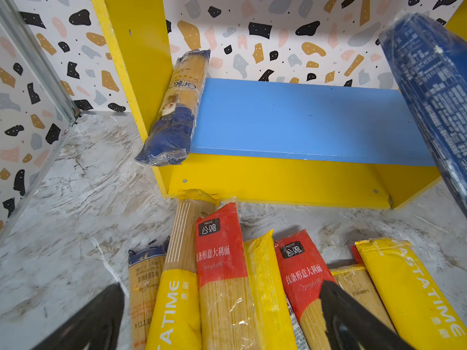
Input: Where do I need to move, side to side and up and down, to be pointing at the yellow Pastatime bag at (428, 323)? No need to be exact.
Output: Roughly 279 millimeters right and 187 millimeters down.
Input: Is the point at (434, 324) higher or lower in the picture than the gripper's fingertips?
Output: In the picture, the point at (434, 324) appears lower than the gripper's fingertips.
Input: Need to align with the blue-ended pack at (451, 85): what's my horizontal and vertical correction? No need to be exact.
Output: 199 millimeters right and 83 millimeters up.
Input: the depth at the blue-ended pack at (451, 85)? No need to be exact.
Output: 170 millimeters from the camera.
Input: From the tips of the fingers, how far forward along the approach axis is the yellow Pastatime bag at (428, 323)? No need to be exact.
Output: Approx. 93 millimeters.
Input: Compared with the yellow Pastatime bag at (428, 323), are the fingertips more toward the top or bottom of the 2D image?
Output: The fingertips are nearer the top of the 2D image than the yellow Pastatime bag at (428, 323).
